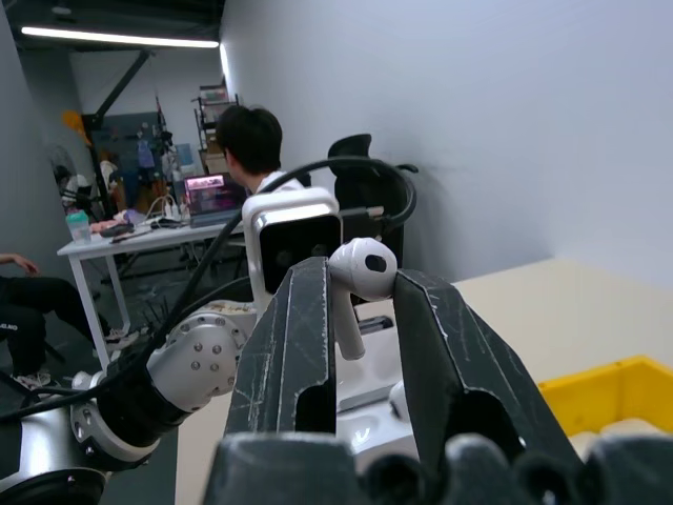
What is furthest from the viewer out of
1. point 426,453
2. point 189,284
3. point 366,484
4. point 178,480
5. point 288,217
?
point 178,480

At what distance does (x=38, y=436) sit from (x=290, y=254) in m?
0.21

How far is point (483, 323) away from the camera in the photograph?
0.07 metres

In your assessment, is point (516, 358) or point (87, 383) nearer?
point (516, 358)

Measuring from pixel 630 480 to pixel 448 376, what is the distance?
0.02 meters

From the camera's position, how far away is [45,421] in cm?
26.4

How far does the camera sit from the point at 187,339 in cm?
26.0

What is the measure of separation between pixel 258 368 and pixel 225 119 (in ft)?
3.59

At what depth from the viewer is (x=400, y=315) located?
9.4 cm

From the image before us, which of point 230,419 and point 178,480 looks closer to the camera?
point 230,419

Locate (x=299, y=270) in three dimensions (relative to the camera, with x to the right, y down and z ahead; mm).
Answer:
(-7, 4, 88)

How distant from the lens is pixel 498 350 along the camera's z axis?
0.07 meters

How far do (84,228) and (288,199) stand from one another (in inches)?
70.39

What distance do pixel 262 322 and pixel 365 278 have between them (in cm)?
3.3

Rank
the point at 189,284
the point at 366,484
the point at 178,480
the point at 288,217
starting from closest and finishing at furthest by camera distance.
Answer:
the point at 366,484 < the point at 288,217 < the point at 189,284 < the point at 178,480

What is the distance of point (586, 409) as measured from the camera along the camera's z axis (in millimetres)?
381

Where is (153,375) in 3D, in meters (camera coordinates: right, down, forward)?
(-0.114, 0.079, 0.262)

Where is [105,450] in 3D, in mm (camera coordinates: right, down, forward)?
(-147, 130, 267)

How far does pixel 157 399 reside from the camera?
0.870ft

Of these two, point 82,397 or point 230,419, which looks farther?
point 82,397

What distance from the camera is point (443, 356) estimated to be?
0.07 metres

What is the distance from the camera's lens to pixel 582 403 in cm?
37.9

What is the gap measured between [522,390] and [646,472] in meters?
0.02
